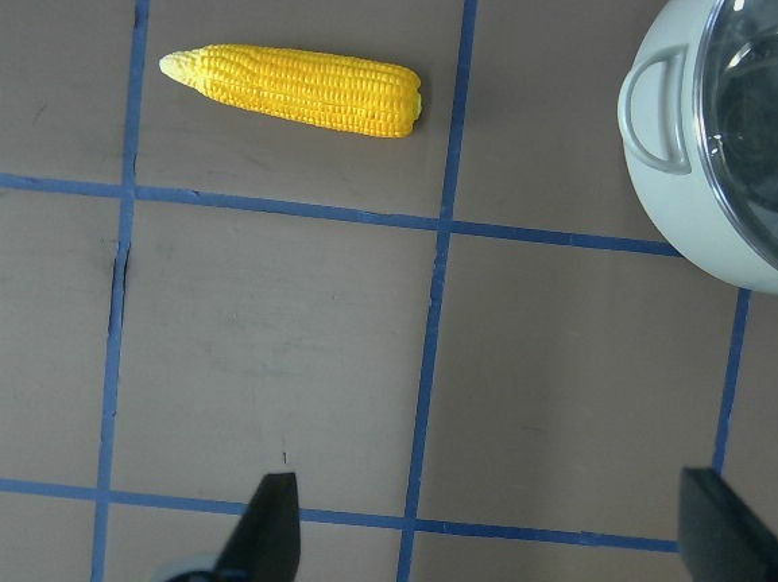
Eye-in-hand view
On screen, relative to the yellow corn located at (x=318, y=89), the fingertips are lower.
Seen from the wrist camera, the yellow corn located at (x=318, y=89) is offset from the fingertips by 91 millimeters left.
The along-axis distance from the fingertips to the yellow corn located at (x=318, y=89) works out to 279 millimeters.
